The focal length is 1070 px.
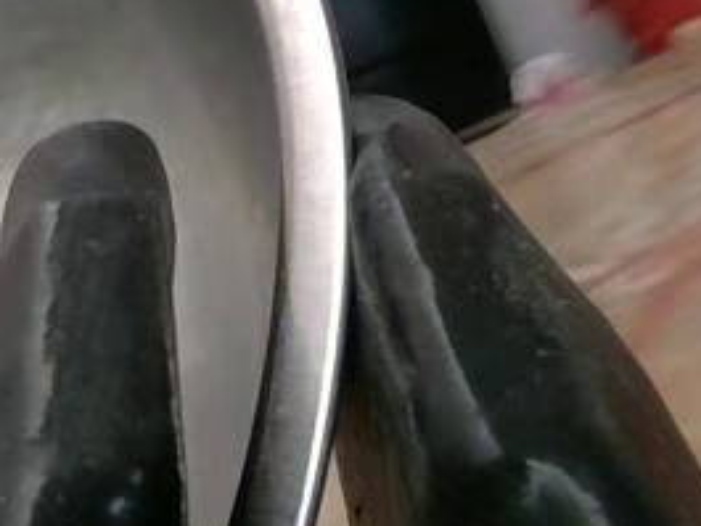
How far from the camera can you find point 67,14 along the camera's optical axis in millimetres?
153

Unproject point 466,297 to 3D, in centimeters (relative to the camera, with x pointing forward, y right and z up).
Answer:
(6.9, 0.7, -0.2)

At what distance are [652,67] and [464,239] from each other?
898mm

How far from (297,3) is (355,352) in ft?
0.116

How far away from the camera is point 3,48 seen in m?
0.164

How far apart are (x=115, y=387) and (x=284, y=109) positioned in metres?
0.033

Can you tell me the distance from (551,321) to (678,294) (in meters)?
0.480

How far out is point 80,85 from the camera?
15.1 centimetres

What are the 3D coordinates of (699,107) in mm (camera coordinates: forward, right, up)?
(790, 239, 110)

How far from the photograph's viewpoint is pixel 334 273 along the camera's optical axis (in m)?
0.075

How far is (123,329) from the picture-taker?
6.5 cm

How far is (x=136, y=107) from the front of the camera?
0.140 meters

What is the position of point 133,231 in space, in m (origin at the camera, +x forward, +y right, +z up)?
(0.073, -0.015, 0.002)

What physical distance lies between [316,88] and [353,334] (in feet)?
0.074

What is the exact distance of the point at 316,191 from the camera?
0.079m

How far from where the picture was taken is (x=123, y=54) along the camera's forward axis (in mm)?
144

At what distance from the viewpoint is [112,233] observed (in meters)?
0.072
